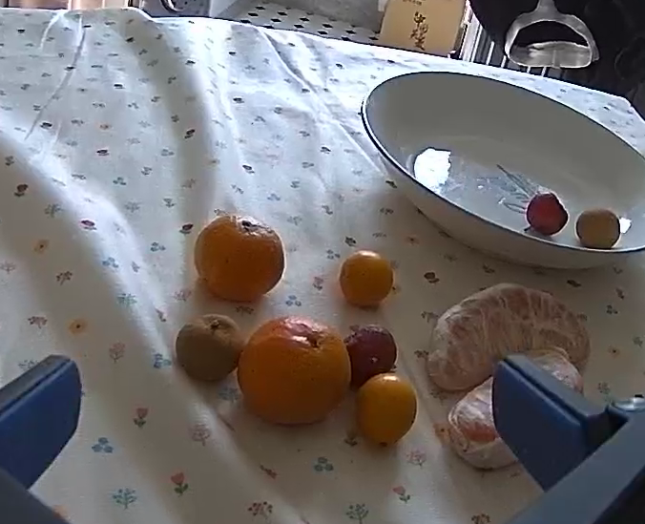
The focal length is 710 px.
(1) Which is nearest the camera out of the surface at column 131, row 326 and the surface at column 414, row 85?
Solution: The surface at column 131, row 326
(2) How far does the surface at column 24, row 43 lie from the point of view of this shot?
Solution: Approx. 18.9 in
(3) depth check: the surface at column 35, row 180 vs the surface at column 460, row 519, which is farther
Solution: The surface at column 35, row 180
(4) For the log: distance between the surface at column 35, row 180 and the surface at column 24, row 43?
Solution: Approx. 8.3 in
(5) How distant is the surface at column 551, row 138 from the surface at column 414, row 85?
Solution: Approx. 4.2 in
(6) So how far away from us is the surface at column 1, row 208 in this picture?
Solution: Approx. 12.6 in
(7) Checking: how far is the surface at column 551, row 138 from my camera right now?
Solution: Approx. 19.0 in
(8) how far apart the surface at column 460, row 519 and the surface at column 131, row 326
Solution: Approx. 5.8 in
